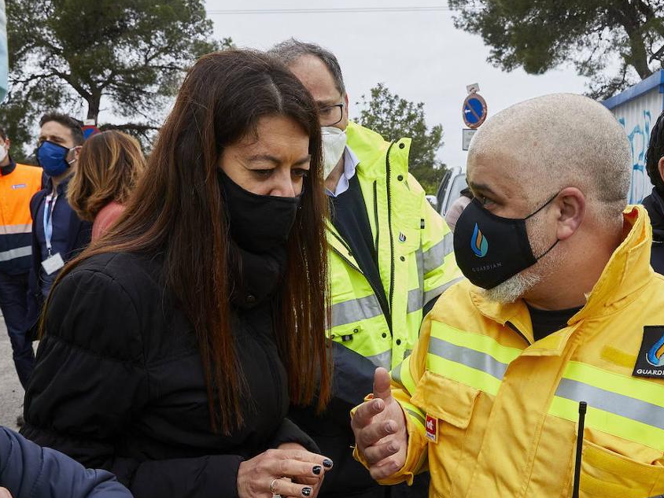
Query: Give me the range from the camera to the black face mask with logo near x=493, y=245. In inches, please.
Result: 42.3in, roughly.
